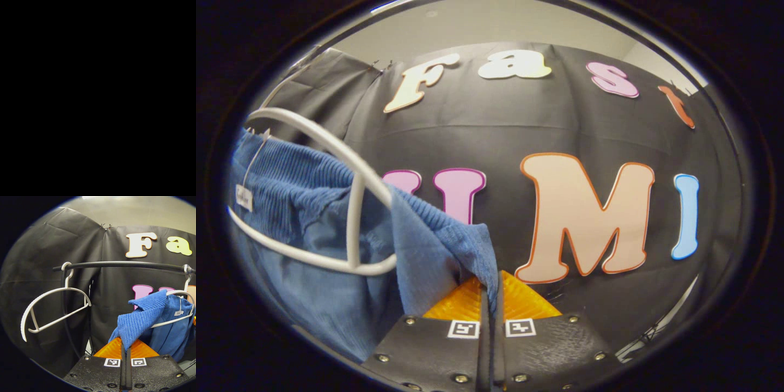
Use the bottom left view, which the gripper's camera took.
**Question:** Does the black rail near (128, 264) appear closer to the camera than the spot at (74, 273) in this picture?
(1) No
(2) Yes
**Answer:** (2) Yes

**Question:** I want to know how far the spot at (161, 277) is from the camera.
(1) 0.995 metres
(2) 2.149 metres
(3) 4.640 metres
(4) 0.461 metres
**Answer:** (4) 0.461 metres

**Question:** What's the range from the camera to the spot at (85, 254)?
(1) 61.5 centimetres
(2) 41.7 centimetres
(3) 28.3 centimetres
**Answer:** (1) 61.5 centimetres

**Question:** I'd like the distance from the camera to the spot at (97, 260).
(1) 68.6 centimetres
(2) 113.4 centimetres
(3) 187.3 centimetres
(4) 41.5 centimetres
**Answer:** (1) 68.6 centimetres

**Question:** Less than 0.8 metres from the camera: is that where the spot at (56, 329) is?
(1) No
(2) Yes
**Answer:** (2) Yes

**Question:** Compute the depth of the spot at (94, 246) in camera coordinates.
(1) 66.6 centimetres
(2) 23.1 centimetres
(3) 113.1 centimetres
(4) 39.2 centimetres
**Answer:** (1) 66.6 centimetres

